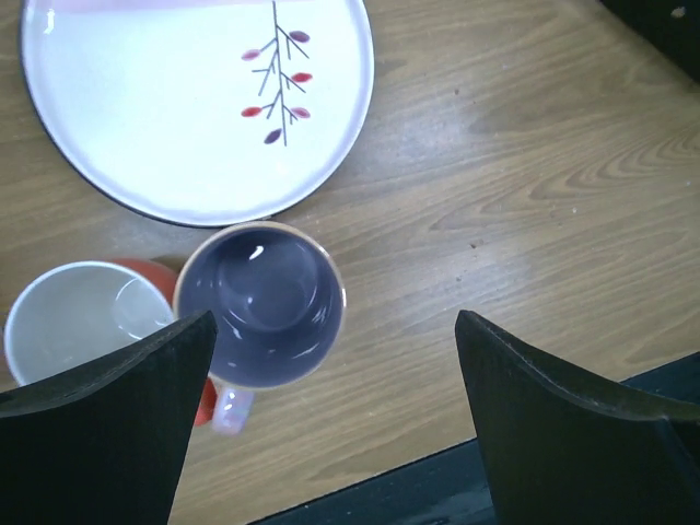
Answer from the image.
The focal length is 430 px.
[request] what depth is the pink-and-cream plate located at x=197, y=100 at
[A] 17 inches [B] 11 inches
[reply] [B]
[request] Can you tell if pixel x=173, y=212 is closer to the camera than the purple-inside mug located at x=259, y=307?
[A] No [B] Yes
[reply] [B]
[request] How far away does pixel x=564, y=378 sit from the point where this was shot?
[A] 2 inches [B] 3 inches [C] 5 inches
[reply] [B]
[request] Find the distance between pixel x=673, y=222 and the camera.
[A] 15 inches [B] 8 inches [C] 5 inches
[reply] [A]
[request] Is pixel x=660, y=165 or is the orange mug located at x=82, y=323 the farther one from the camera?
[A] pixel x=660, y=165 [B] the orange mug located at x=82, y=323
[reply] [A]
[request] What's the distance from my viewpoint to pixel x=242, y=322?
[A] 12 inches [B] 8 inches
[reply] [A]
